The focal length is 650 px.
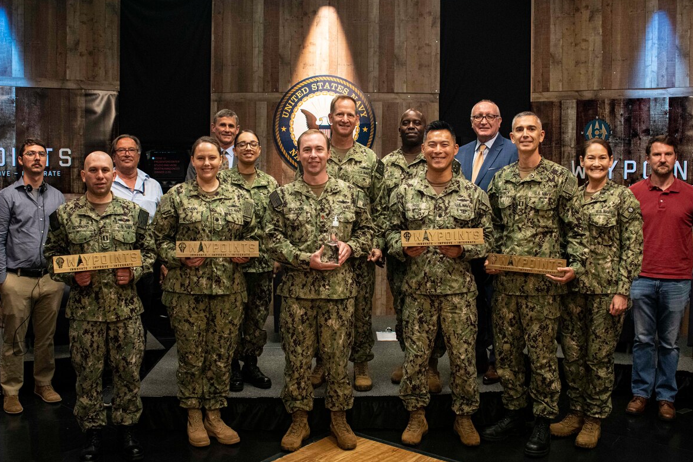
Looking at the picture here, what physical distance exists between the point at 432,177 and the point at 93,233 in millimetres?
1981

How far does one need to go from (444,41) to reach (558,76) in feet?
4.02

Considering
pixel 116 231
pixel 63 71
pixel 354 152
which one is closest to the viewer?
pixel 116 231

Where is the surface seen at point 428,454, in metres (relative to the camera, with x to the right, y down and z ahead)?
(0.49, 1.34, 3.91)

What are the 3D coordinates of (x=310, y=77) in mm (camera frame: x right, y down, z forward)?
(-380, -1620, 6880)

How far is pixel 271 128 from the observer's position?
22.6ft

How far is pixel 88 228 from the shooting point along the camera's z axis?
3.60m

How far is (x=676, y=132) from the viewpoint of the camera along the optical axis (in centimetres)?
638

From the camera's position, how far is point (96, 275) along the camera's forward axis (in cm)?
358

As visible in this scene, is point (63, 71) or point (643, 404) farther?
point (63, 71)

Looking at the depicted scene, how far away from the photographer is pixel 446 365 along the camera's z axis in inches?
189

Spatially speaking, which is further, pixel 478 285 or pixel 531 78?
pixel 531 78

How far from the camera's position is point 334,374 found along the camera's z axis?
383 centimetres

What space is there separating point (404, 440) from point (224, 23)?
15.8ft

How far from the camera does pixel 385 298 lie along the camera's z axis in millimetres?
6987

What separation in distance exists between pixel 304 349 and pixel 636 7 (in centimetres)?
500

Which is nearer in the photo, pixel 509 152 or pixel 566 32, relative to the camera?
pixel 509 152

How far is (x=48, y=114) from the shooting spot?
6.62m

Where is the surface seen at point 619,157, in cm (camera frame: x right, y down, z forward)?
(271, -73, 651)

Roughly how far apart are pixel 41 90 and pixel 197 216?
3.87m

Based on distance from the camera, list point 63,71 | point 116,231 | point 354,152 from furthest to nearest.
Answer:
point 63,71 → point 354,152 → point 116,231

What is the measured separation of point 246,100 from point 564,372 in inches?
166

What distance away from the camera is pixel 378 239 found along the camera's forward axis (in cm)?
407
